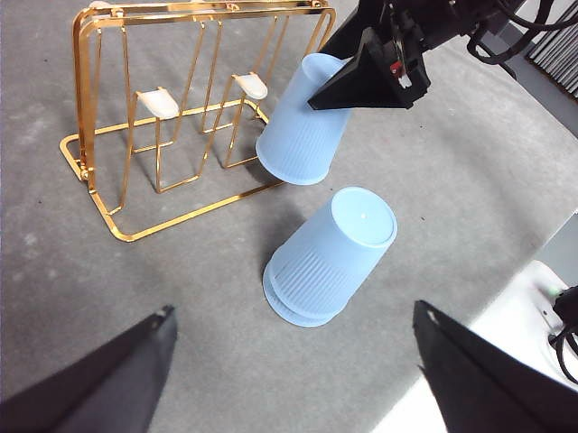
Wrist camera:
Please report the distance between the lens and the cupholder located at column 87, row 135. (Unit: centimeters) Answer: Around 34.8 cm
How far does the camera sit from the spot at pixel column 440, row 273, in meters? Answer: Around 0.500 m
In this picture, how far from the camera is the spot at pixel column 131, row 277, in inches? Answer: Around 14.4 in
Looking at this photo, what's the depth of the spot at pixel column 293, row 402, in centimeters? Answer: Around 35.4 cm
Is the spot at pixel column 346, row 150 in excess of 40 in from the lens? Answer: No
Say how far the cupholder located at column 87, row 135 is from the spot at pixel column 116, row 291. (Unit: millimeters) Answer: Around 135 mm
